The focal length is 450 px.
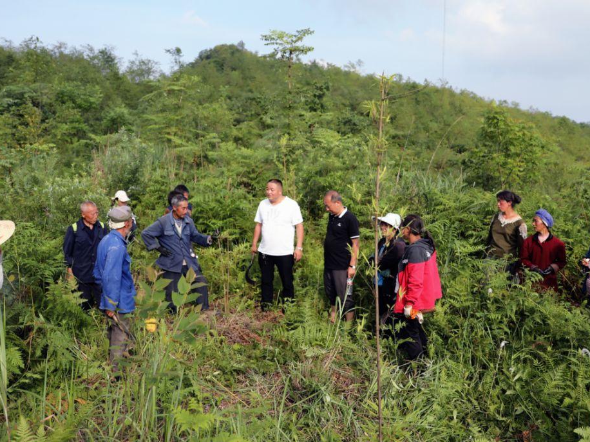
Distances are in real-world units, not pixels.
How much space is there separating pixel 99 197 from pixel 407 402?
5100 mm

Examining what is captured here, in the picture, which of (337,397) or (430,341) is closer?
(337,397)

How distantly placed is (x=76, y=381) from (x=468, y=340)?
361 centimetres

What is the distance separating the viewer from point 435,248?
5783 millimetres

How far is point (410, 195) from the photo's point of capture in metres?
7.12

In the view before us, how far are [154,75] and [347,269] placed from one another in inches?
1129

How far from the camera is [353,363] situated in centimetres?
439

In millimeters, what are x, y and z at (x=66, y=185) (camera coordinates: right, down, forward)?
(-3395, -527, 6667)

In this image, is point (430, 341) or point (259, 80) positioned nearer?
point (430, 341)

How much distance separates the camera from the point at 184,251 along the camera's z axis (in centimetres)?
536

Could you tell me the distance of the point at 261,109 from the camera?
18781 millimetres

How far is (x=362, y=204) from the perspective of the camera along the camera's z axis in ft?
23.4

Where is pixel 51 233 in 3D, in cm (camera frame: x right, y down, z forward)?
(-327, 17, 603)

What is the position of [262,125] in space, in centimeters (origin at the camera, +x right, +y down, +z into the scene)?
(-115, -337, 1604)

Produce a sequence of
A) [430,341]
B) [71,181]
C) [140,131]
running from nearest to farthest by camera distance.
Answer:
[430,341], [71,181], [140,131]

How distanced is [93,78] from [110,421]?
81.5ft

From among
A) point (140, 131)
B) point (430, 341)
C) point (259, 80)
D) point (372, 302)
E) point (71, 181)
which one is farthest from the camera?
point (259, 80)

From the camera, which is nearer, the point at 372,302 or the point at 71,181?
the point at 372,302

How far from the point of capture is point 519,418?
3.90 meters

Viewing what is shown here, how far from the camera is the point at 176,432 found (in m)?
2.81

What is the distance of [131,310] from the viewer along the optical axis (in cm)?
419

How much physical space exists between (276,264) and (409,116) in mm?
16266

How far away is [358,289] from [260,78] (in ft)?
77.3
